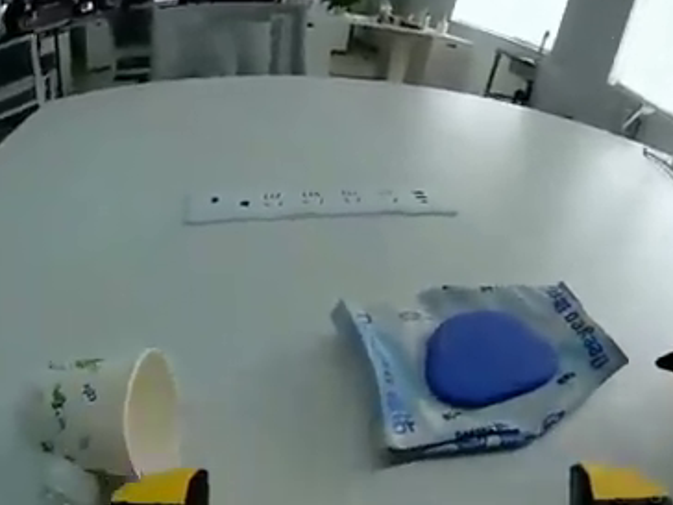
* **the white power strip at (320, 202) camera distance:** 16in
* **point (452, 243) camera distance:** 15in
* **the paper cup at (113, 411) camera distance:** 6in
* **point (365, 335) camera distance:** 9in
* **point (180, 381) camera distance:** 9in
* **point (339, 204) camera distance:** 16in
